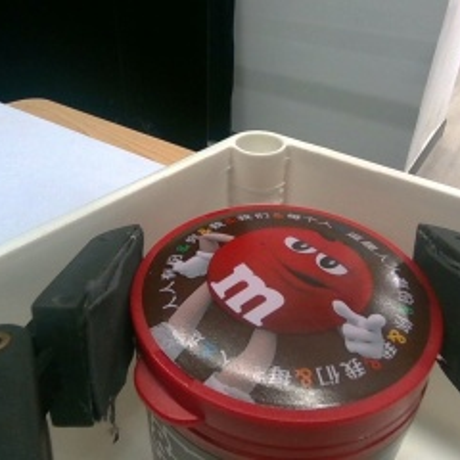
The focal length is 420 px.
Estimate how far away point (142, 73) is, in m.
1.268
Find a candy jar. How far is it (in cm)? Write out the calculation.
Location: (286, 330)
Endpoints: (135, 331), (441, 331)
Apparent size = 441 − 135 = 306 px
Real size ≈ 5.2 cm
Distance from the camera = focal length × real size / apparent size = 420 × 5.2 / 306 = 7.1 cm
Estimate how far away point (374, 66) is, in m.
1.397
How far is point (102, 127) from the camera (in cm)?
40.1
